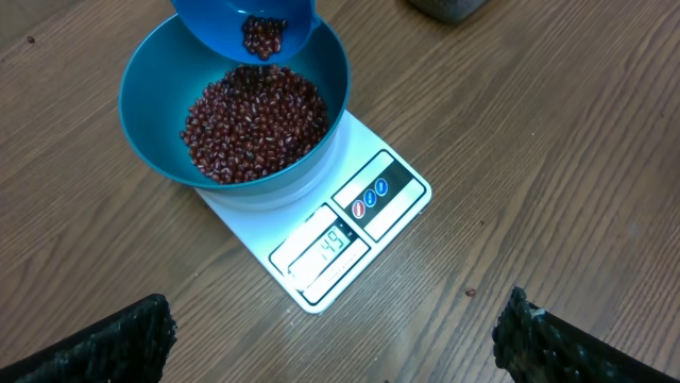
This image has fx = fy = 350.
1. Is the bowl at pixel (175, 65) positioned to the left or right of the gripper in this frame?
Left
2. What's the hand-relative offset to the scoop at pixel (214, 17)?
4.1 in left / 3.0 in up / 9.4 in forward
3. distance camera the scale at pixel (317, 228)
11.5 in
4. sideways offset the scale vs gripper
0.8 in left
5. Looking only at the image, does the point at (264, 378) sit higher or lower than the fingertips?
Lower
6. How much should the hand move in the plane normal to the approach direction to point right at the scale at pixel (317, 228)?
0.8 in left / 3.3 in down
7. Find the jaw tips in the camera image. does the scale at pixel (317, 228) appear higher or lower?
Higher
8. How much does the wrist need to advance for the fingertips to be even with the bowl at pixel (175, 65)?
9.3 in
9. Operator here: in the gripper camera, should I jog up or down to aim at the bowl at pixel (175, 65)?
Up
